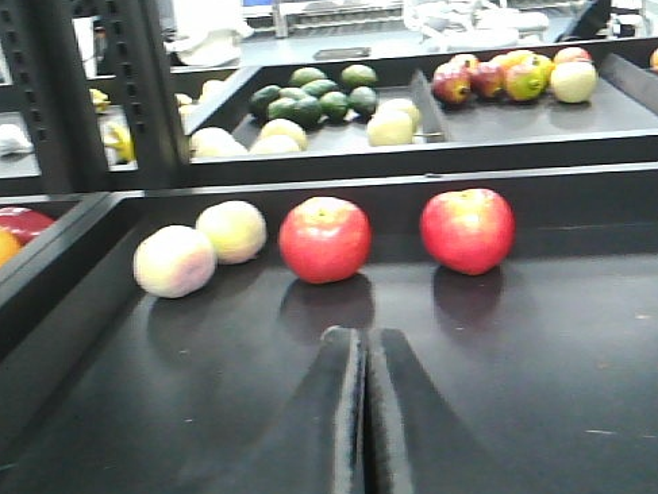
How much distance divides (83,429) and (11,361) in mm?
89

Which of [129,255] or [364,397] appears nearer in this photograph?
[364,397]

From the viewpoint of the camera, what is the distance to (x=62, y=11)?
86.1 cm

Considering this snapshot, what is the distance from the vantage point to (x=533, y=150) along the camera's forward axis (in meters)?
0.89

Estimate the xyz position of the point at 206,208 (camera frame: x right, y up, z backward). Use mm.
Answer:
(-156, 49, -857)

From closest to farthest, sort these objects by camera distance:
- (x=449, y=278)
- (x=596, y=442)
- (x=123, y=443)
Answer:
(x=596, y=442), (x=123, y=443), (x=449, y=278)

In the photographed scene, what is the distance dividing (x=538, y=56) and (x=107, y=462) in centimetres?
119.2

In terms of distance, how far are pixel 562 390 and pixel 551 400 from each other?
0.050ft

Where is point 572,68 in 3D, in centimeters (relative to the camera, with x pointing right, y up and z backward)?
(47.7, 35.2, -128.2)

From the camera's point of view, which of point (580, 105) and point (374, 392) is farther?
point (580, 105)

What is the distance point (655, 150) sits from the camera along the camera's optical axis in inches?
34.10

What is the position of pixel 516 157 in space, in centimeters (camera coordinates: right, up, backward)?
(25.5, 12.2, -89.4)

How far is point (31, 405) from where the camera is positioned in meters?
0.59

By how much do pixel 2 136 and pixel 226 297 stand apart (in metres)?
0.85

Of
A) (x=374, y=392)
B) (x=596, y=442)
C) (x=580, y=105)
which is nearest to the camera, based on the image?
(x=374, y=392)

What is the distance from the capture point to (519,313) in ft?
2.13

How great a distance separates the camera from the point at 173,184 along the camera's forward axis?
89.8cm

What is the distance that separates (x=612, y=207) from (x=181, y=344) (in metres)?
0.52

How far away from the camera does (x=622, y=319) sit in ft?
2.03

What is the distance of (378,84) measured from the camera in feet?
5.23

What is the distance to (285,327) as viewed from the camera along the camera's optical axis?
67.5cm

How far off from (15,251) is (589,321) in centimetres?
61.7

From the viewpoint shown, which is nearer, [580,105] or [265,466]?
[265,466]
